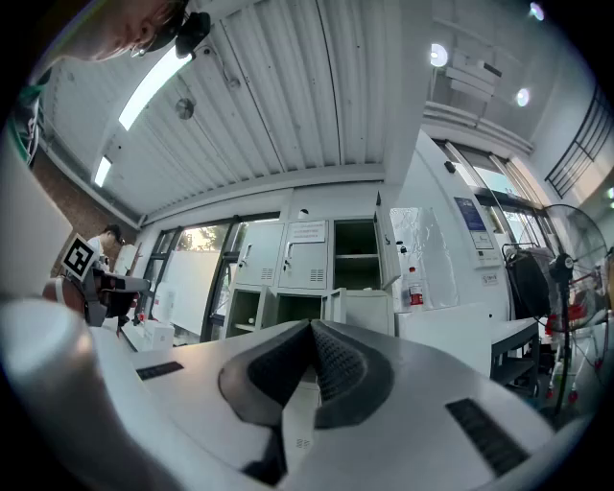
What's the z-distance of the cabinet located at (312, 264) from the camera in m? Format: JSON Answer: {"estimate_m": 0.79}
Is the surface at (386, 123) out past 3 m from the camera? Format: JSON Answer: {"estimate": false}
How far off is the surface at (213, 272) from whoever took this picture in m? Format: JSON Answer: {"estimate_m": 1.90}
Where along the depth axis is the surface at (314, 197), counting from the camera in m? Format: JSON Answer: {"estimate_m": 1.66}
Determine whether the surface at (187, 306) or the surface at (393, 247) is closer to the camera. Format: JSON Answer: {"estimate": "surface at (393, 247)"}
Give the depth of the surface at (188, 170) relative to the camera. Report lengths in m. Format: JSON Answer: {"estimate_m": 1.67}
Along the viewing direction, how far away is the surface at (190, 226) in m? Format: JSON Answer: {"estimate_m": 2.54}
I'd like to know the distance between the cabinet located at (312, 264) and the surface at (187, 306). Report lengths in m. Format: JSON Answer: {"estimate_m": 2.28}
